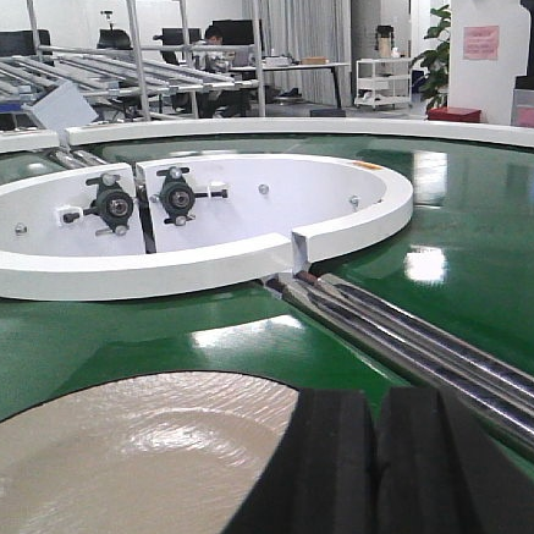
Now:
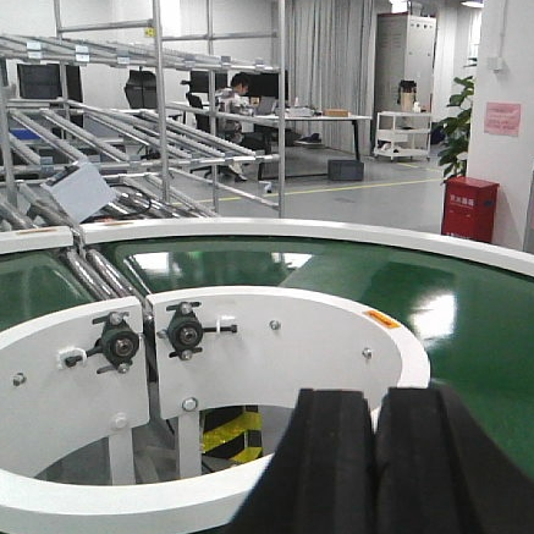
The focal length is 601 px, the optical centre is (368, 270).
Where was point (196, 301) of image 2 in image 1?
[184, 166]
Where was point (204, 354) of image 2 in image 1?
[198, 221]
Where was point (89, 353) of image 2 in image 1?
[86, 212]
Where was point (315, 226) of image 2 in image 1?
[298, 122]
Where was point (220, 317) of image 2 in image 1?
[210, 183]
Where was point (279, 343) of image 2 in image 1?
[269, 207]
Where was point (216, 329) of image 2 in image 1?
[207, 194]
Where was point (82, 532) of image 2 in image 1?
[94, 290]
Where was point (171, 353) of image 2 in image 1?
[166, 220]
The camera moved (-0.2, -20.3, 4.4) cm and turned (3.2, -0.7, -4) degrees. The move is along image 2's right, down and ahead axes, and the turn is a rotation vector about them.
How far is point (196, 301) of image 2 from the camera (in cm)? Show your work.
In image 1: (184, 166)
Lens distortion: small
With the camera's turn undone = (184, 166) rotated by (-3.2, 0.7, 4) degrees = (200, 188)
Parallax in y = 188 - 301 = -113 px
Pixels from centre = 188 - 270 = -82 px
Depth = (focal length * move down - pixels from centre * move ahead) / parallax = (601 * (-20.3) - (-82) * 4.4) / (-113) = (-12200.3 - (-360.8)) / (-113) = -11839.5 / (-113) = 104.8 cm
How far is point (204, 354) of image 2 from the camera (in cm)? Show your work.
In image 1: (198, 221)
Lens distortion: small
With the camera's turn undone = (198, 221) rotated by (-3.2, 0.7, 4) degrees = (209, 243)
Parallax in y = 243 - 354 = -111 px
Pixels from centre = 243 - 270 = -27 px
Depth = (focal length * move down - pixels from centre * move ahead) / parallax = (601 * (-20.3) - (-27) * 4.4) / (-111) = (-12200.3 - (-118.8)) / (-111) = -12081.5 / (-111) = 108.8 cm
